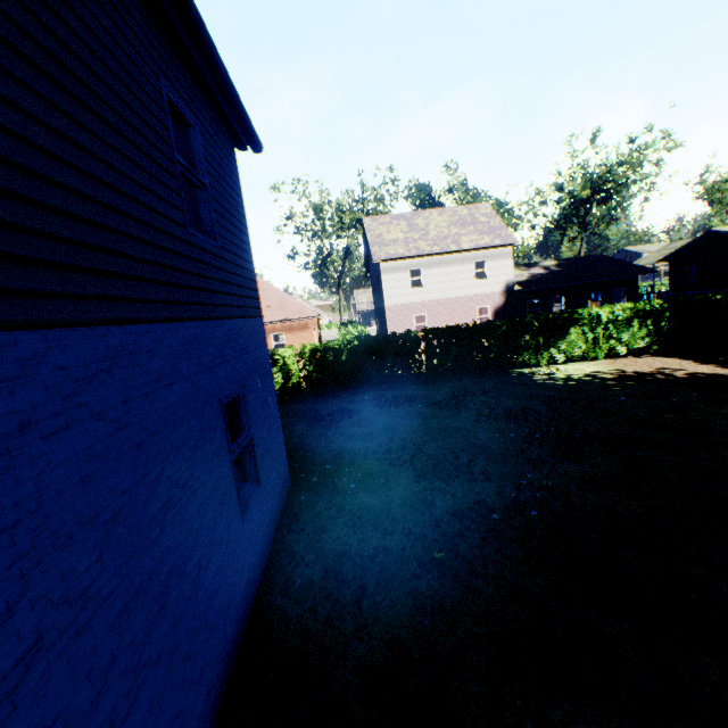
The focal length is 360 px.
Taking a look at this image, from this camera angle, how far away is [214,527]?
145 inches

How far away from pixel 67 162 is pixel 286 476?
619cm

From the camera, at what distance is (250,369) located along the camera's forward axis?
19.1ft

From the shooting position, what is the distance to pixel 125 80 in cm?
312

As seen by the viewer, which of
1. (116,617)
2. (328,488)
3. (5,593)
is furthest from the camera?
(328,488)

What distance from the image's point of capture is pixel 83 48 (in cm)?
260

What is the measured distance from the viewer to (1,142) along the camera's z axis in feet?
6.00

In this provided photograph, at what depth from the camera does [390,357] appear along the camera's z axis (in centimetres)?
1580

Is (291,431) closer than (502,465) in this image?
No

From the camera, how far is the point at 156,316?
3109mm

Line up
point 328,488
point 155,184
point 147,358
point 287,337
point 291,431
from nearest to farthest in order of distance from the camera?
point 147,358, point 155,184, point 328,488, point 291,431, point 287,337

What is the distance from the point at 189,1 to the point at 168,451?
4.58m

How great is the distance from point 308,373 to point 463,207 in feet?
79.7

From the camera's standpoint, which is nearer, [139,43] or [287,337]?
[139,43]

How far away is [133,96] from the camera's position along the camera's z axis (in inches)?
127

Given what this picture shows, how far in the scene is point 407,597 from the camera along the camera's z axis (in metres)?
4.29

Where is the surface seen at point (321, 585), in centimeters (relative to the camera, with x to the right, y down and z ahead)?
(-55, 284, 467)

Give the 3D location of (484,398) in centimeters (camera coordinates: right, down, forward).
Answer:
(400, 116, 1214)

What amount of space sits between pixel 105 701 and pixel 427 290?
2779cm

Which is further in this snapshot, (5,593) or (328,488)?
(328,488)

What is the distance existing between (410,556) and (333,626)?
1.38 m

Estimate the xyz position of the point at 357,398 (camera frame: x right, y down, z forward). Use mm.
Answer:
(-247, 1372, 14391)

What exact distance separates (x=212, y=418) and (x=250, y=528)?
1.77m
